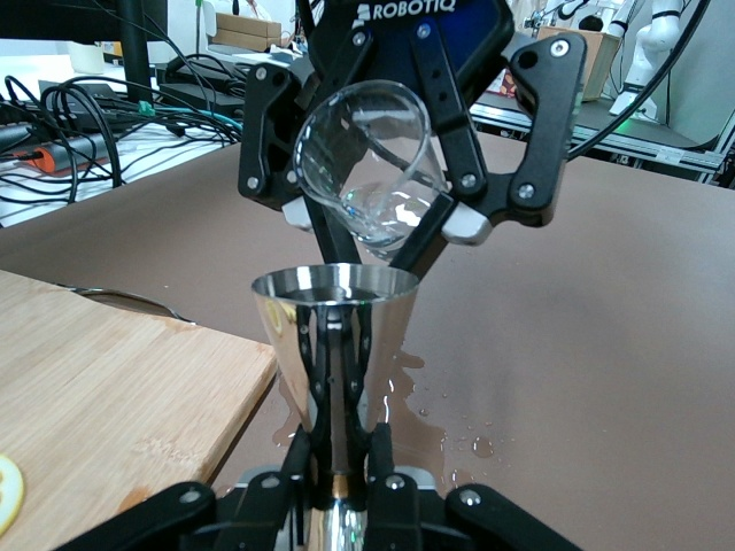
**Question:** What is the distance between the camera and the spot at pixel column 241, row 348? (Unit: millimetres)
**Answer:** 282

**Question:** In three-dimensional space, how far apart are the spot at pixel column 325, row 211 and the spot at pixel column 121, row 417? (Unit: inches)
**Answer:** 5.8

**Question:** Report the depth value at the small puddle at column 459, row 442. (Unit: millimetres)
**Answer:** 269

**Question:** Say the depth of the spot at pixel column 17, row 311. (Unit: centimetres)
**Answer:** 28.0

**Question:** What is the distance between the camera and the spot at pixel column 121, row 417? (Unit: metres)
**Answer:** 0.224

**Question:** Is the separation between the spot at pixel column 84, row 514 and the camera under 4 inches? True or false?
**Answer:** False

